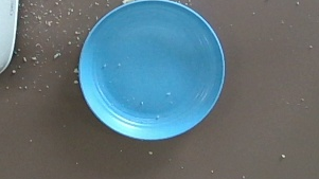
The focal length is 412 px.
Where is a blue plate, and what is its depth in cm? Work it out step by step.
Pixel: (151, 68)
Edge pixels: (79, 69), (225, 69)
Size in the image = 225 - 79 = 146 px
True size ~ 19.7 cm
Distance from the camera = focal length * true size / size in the image = 412 * 19.7 / 146 = 55.6 cm
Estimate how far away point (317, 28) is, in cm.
56.9
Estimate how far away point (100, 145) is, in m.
0.60
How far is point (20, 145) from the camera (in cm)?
59.5
